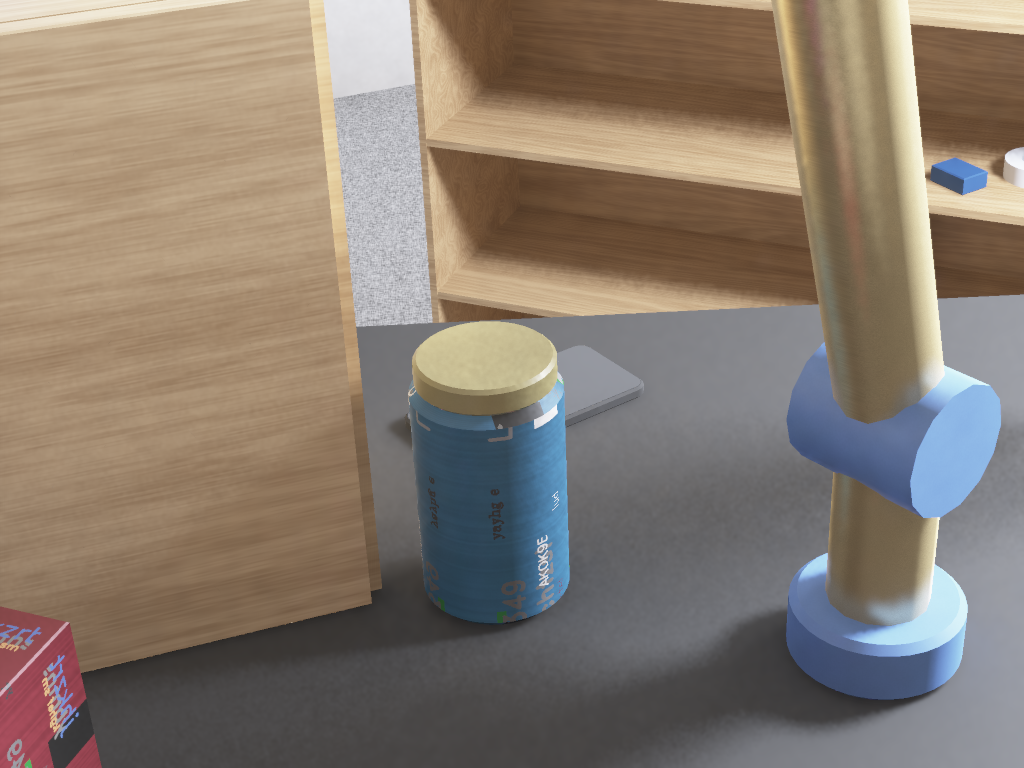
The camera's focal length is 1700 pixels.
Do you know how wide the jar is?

Approximately 3.0 in.

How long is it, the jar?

Approximately 6.2 in.

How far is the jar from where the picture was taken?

Approximately 33.1 in.

